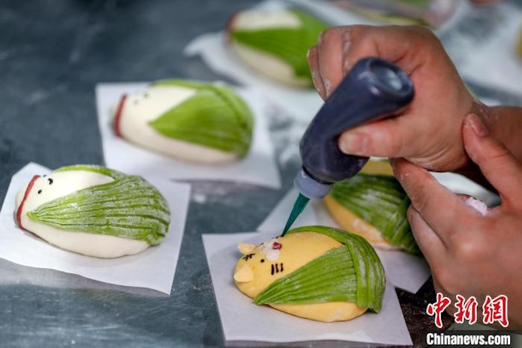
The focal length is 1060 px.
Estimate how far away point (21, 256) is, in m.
0.701
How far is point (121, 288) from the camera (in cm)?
69.6
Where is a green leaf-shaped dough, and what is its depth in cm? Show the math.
Pixel: (109, 208)
Opposite edges: (29, 212), (169, 212)
Size in pixels = 169 − 29 = 140 px
Physical size ≈ 9.5 cm
Depth = focal length × physical size ÷ size in pixels = 1060 × 9.5 ÷ 140 = 71.9 cm
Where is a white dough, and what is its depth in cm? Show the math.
Pixel: (70, 237)
Opposite edges: (28, 183), (131, 254)
Size in pixels = √((131 − 28)² + (254 − 183)²) = 125 px
Physical size ≈ 8.4 cm
Depth = focal length × physical size ÷ size in pixels = 1060 × 8.4 ÷ 125 = 71.2 cm
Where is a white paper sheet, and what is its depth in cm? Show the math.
Pixel: (283, 322)
Opposite edges: (213, 281), (410, 344)
Size in pixels = √((410 − 213)² + (344 − 281)²) = 207 px
Physical size ≈ 13.5 cm
Depth = focal length × physical size ÷ size in pixels = 1060 × 13.5 ÷ 207 = 69.1 cm
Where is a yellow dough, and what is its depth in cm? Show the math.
Pixel: (284, 264)
Opposite edges: (240, 246), (364, 311)
Size in pixels = √((364 − 240)² + (311 − 246)²) = 140 px
Physical size ≈ 9.2 cm
Depth = focal length × physical size ÷ size in pixels = 1060 × 9.2 ÷ 140 = 69.7 cm
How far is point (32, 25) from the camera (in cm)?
94.3
